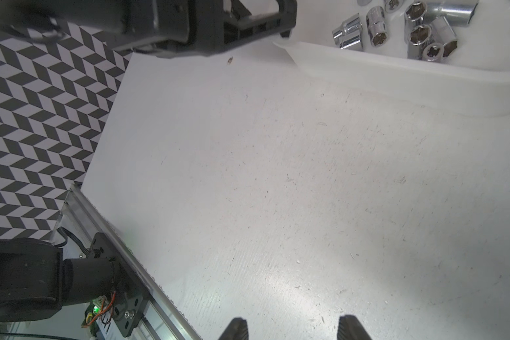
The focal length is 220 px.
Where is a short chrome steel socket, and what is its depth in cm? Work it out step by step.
Pixel: (445, 36)
Opposite edges: (436, 18), (452, 51)
Size in pixels = sqrt((452 - 436)**2 + (51 - 18)**2) = 37 px
True size ~ 3.1 cm
Distance = focal length * true size / size in pixels = 220 * 3.1 / 37 = 18.4 cm
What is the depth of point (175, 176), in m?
0.329
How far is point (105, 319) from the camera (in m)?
0.352
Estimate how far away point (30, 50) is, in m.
0.403
